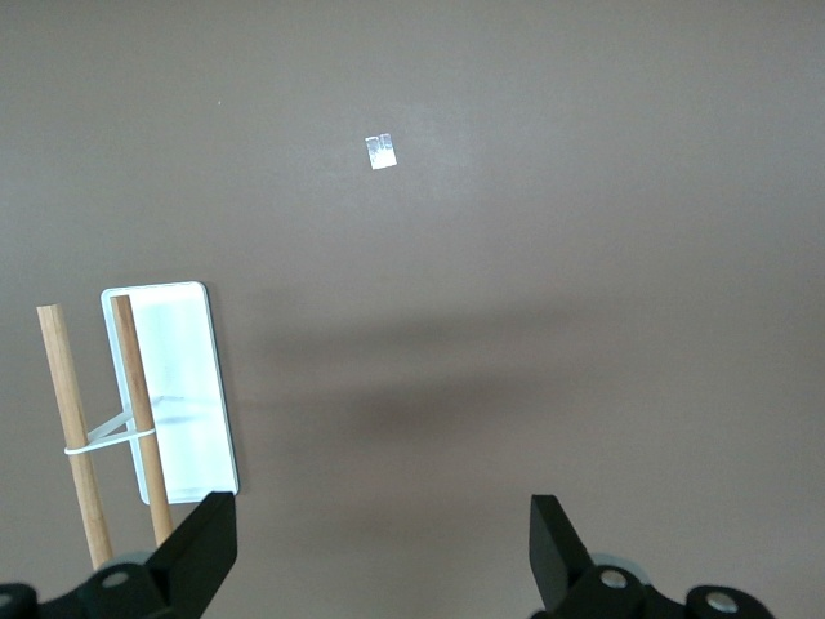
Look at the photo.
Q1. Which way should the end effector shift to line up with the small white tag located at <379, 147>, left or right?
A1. Left.

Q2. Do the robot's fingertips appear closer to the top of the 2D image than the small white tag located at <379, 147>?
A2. No.

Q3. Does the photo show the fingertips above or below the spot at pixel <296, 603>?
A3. Above.

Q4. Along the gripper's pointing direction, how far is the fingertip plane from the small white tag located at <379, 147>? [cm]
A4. 34 centimeters.

